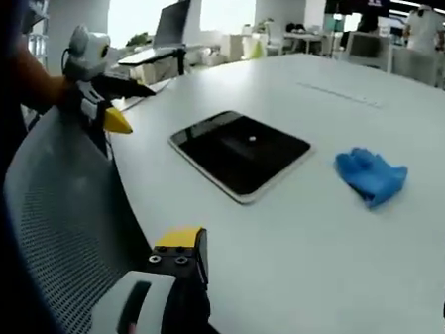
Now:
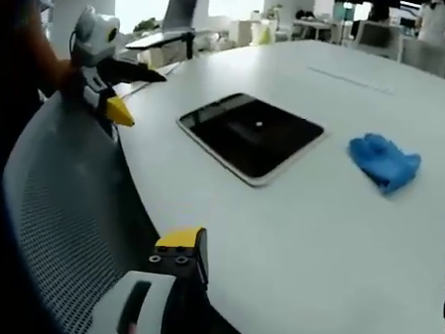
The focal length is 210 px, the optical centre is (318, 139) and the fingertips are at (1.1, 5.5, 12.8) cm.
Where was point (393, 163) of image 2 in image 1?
[380, 176]
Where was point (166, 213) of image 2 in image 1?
[162, 224]
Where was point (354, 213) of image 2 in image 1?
[340, 228]
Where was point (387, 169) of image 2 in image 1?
[372, 184]
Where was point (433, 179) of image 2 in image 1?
[422, 190]
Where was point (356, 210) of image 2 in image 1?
[342, 225]
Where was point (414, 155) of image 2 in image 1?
[401, 167]
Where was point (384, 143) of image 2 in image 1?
[370, 157]
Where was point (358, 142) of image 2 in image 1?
[344, 157]
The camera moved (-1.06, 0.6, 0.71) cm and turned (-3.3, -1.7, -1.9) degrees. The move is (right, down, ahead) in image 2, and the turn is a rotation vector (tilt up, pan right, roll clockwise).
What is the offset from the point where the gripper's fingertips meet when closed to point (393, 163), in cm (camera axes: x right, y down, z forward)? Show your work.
In image 1: (380, 176)
Lens distortion: small
With the camera's turn undone = (380, 176) rotated by (3.3, 1.7, 1.9) degrees = (385, 166)
Parallax in x = 385 − 393 = -8 px, too small to triangulate
Depth by eye ≈ 26.8 cm
Right of the camera ≈ 10.1 cm
Down from the camera ≈ 3.1 cm
Offset = (right, down, depth) − fingertips = (10.1, 3.1, 26.8) − (1.1, 5.5, 12.8) = (9.0, -2.4, 14.0) cm
Between the fingers? no
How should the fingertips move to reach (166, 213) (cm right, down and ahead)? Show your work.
In image 1: (162, 224)
Lens distortion: too large to triangulate
Depth by eye ≈ 17.5 cm
Right of the camera ≈ -16.5 cm
Down from the camera ≈ 8.1 cm
Offset = (right, down, depth) − fingertips = (-16.5, 8.1, 17.5) − (1.1, 5.5, 12.8) = (-17.6, 2.6, 4.7) cm
Between the fingers? no
